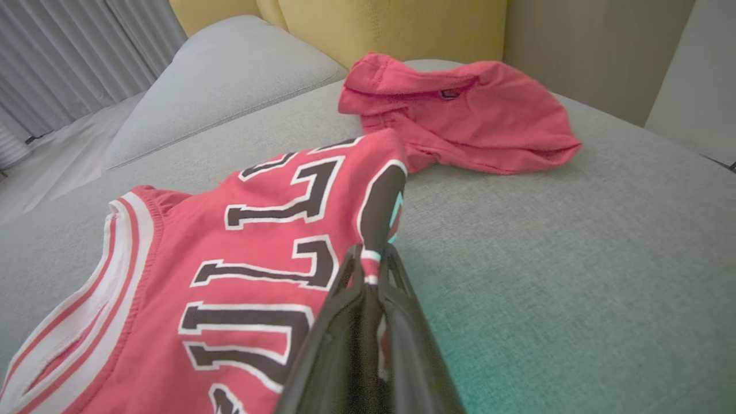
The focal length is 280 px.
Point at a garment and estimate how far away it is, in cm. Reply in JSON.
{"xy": [479, 119], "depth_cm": 18.7}
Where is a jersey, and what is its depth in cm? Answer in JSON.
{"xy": [175, 337], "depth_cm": 11.3}
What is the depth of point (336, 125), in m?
0.289
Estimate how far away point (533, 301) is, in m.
0.136
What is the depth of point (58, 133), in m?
2.588
